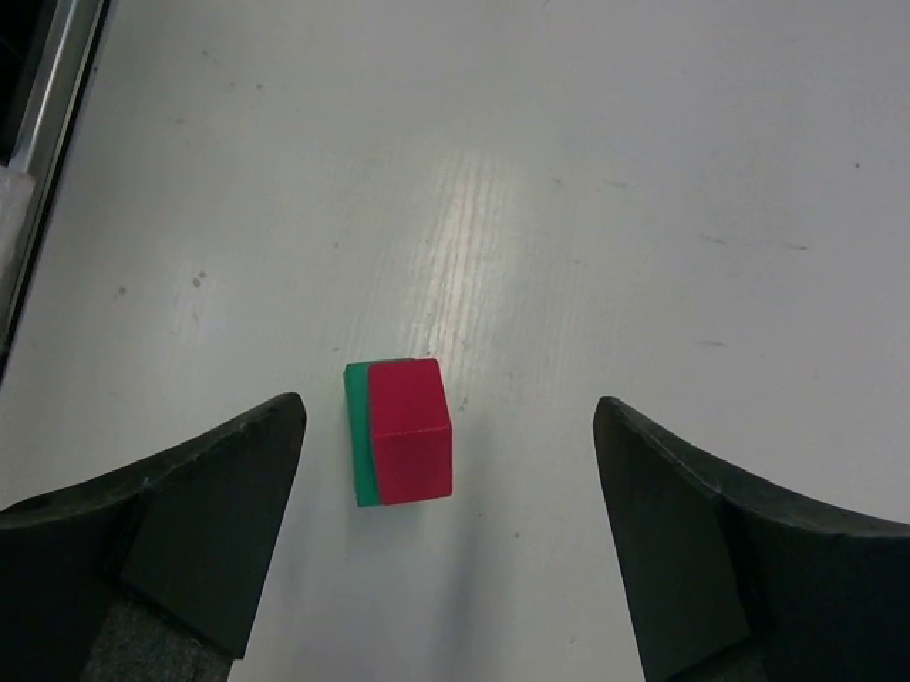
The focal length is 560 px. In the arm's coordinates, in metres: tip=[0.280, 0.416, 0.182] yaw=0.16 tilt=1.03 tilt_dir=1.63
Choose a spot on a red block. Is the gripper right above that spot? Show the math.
Red block: at (408, 411)
Spot straight below the gripper: (428, 411)
Offset right in the image ≈ -0.007 m
Offset up in the image ≈ 0.000 m
Image right, in the arm's axes = (cos(yaw), sin(yaw)) = (cos(0.16), sin(0.16)) = (0.987, 0.159)
Image up, in the arm's axes = (-sin(yaw), cos(yaw)) = (-0.159, 0.987)
Move = offset right · image right + offset up · image up = -0.007 · (0.987, 0.159) + 0.000 · (-0.159, 0.987) = (-0.007, -0.001) m
New position = tip + move = (0.280, 0.416) + (-0.007, -0.001) = (0.273, 0.415) m
Distance to move = √((-0.007)² + (-0.001)²) = 0.007 m
Lined up (within 0.02 m)? 0.007 < 0.02, so yes
